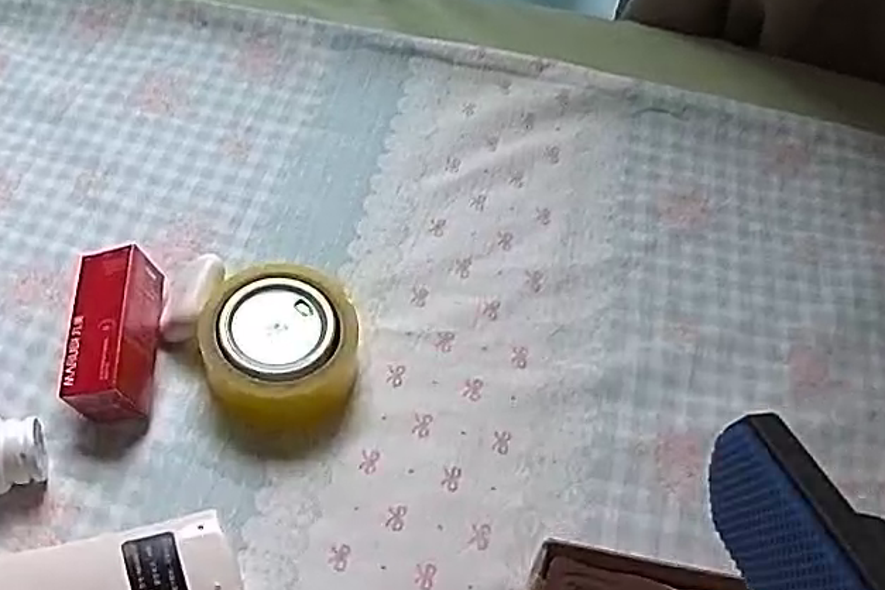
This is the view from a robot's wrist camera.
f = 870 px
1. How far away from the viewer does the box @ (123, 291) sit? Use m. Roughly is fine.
0.51 m.
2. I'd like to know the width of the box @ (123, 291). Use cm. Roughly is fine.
5 cm.
